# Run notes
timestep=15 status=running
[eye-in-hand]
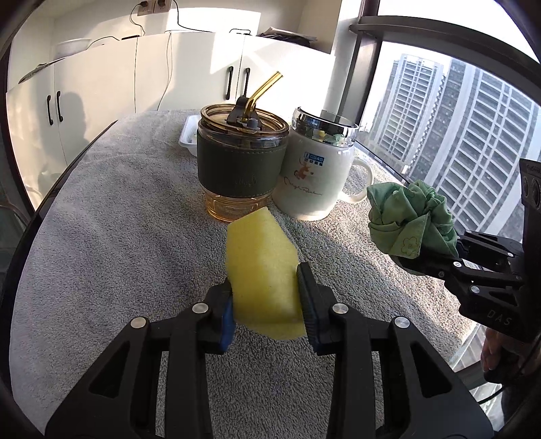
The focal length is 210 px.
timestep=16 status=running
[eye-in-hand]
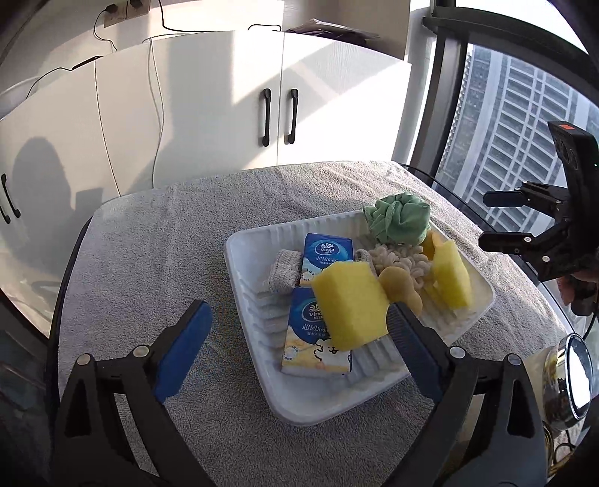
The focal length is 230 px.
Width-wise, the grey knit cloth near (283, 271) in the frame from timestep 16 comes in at 28 mm.
